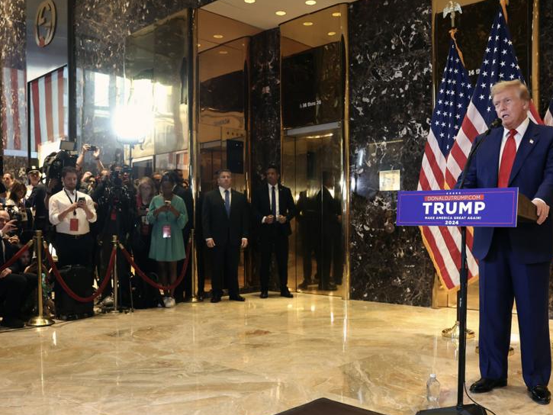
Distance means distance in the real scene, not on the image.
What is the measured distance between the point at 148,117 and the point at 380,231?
147 inches

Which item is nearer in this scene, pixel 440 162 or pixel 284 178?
pixel 440 162

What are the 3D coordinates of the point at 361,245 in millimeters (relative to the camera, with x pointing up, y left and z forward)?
(-512, -1162, 7222)

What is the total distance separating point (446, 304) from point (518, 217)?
169 inches

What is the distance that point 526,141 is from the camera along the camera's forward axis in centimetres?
309

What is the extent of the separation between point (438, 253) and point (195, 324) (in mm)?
2637

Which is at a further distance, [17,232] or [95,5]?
[95,5]

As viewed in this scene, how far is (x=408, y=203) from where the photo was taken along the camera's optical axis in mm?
2669

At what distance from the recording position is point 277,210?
7.74m

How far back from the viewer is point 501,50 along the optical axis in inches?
184

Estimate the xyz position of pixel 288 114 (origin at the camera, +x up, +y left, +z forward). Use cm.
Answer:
(140, -19, 809)

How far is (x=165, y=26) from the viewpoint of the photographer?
792 cm

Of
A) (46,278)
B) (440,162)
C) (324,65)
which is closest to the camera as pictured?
(440,162)

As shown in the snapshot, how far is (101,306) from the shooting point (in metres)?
6.70

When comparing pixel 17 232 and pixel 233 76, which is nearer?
pixel 17 232

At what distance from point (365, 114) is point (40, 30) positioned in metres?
5.80

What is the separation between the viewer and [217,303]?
23.9 ft

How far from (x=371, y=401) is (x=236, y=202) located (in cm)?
470

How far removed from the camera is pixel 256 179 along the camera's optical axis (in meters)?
8.49

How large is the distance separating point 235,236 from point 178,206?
0.88m

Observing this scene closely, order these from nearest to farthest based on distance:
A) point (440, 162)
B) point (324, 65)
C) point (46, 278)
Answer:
1. point (440, 162)
2. point (46, 278)
3. point (324, 65)

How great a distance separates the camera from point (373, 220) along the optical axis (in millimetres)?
7079

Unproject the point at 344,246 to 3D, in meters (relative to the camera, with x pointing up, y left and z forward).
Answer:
(-0.54, -0.94, 7.37)
